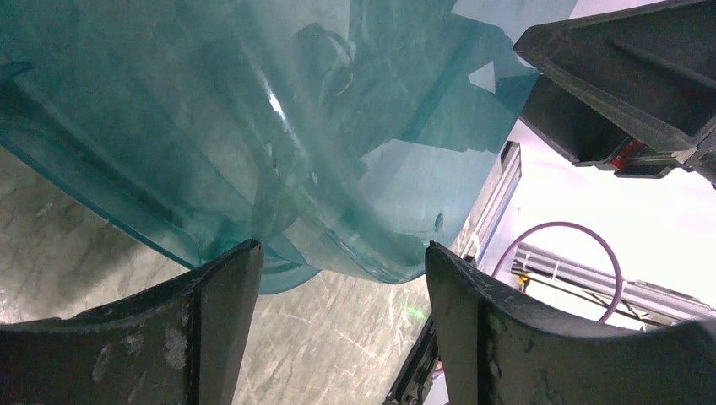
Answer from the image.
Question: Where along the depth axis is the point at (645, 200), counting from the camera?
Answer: about 49.7 cm

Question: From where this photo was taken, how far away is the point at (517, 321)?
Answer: about 6.8 cm

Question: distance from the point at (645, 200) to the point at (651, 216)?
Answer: about 3.5 cm

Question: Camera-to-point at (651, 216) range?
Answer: about 51.3 cm

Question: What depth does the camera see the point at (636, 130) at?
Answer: about 15.2 cm

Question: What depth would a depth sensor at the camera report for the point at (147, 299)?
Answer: about 8.4 cm

